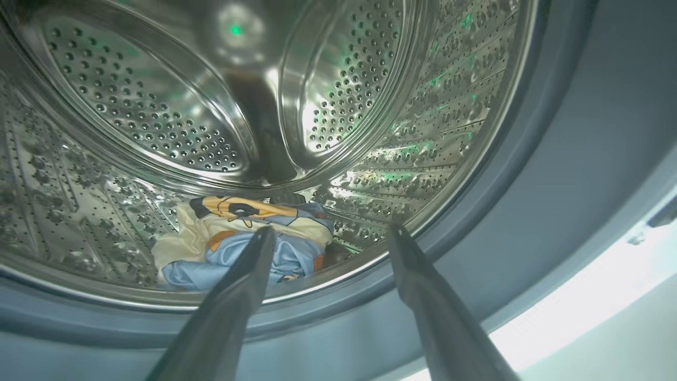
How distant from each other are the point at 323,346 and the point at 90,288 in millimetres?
162

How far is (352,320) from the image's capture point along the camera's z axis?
21.0cm

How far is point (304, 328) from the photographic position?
0.215 m

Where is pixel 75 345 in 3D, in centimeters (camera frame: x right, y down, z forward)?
(-13.7, 8.5, 13.2)

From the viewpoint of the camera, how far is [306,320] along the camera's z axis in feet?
0.717

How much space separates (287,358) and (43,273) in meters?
0.160

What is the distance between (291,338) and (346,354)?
0.045 m

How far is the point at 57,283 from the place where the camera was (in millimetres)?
141

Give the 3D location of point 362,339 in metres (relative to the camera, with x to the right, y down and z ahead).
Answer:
(0.020, 0.118, 0.200)

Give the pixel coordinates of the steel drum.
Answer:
(158,106)

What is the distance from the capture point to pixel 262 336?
8.14 inches

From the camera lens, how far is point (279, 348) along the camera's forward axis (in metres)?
0.202

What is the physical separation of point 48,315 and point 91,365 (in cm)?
3.4

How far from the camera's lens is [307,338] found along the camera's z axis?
0.208 metres

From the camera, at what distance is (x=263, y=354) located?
0.644ft
